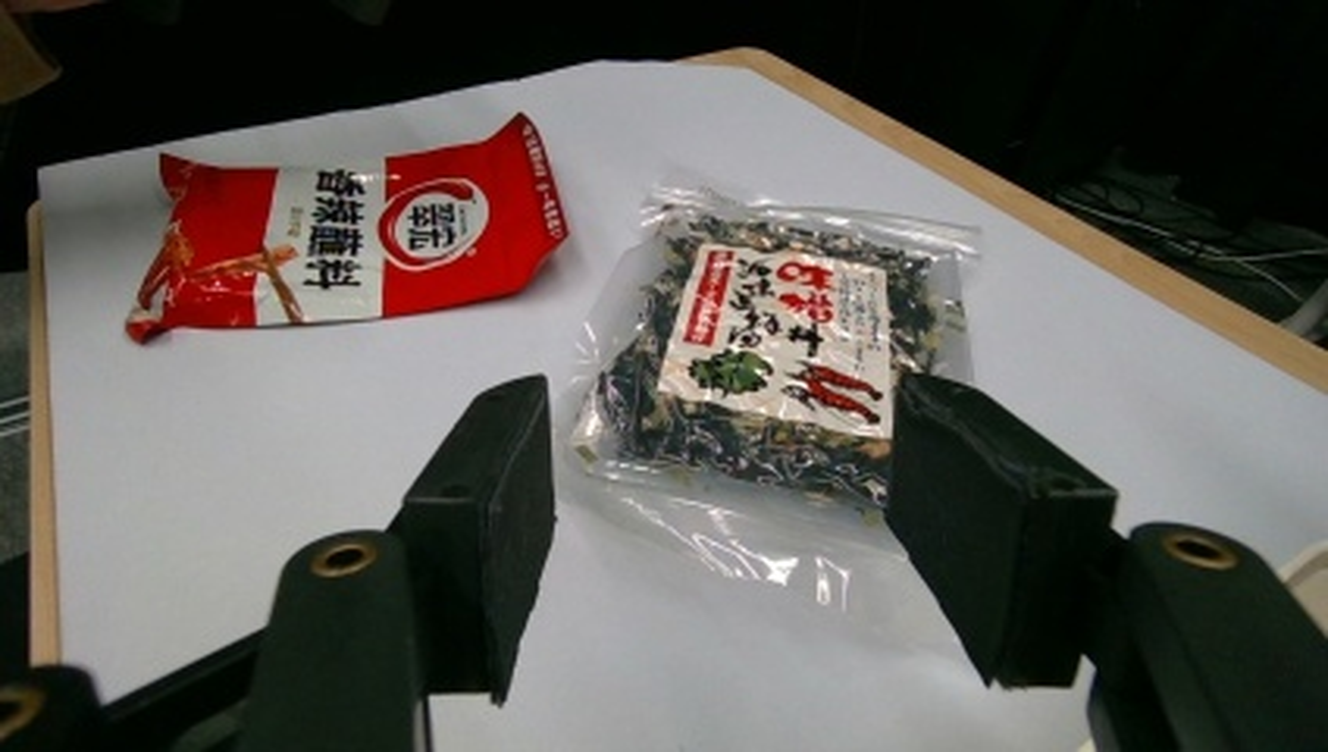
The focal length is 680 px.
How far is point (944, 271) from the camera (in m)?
0.36
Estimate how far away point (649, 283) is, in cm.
33.9
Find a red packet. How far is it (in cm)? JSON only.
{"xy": [418, 233], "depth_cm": 38.7}
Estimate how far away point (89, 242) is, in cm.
36.9
